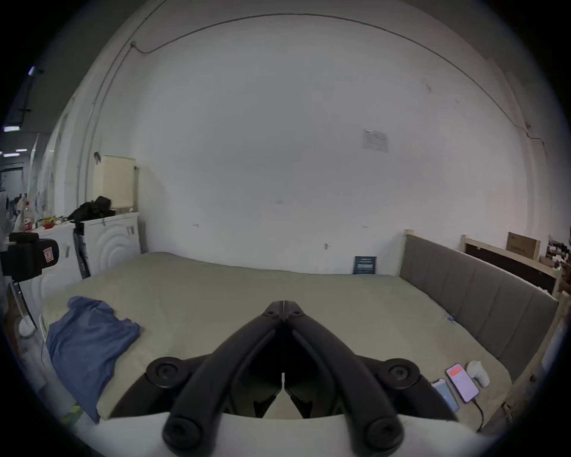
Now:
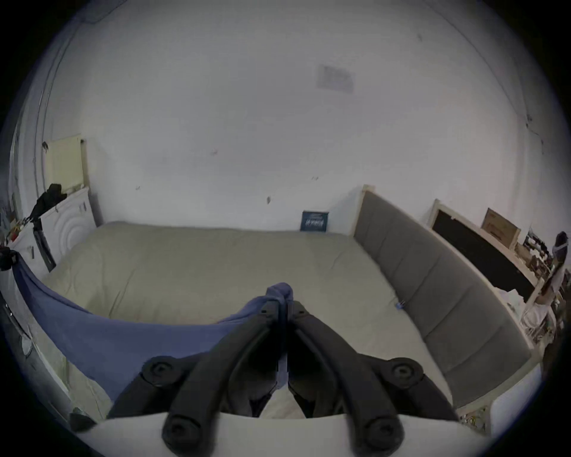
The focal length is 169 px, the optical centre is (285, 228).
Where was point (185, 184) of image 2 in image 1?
[246, 225]
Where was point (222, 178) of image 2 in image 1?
[284, 223]
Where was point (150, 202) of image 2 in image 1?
[206, 237]
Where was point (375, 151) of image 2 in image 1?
[410, 200]
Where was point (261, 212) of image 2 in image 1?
[317, 257]
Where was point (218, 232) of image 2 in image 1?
[274, 273]
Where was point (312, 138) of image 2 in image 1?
[361, 191]
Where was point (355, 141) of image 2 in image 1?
[394, 192]
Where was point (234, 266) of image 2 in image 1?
[302, 301]
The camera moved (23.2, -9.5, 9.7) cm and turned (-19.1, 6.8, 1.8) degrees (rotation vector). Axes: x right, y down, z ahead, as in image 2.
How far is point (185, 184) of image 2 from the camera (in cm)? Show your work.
Match in image 1: (246, 225)
Lens distortion: too large to triangulate
Depth by eye: about 91.1 cm
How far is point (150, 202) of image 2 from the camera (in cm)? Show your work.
Match in image 1: (206, 237)
Lens distortion: too large to triangulate
Depth by eye: about 91.5 cm
